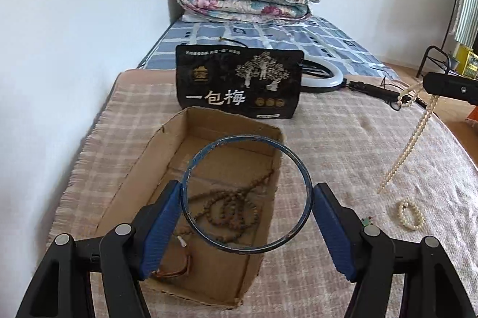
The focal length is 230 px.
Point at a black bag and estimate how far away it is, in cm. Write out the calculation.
Location: (239, 84)
Endpoints: (175, 77), (301, 86)
Apparent size = √((301 - 175)² + (86 - 77)²) = 126 px
Real size ≈ 23.6 cm
Distance = focal length · real size / apparent size = 230 · 23.6 / 126 = 43.1 cm
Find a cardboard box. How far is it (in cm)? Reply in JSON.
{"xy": [157, 152], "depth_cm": 30.6}
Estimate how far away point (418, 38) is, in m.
1.623
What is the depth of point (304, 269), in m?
0.235
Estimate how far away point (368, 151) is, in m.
0.403
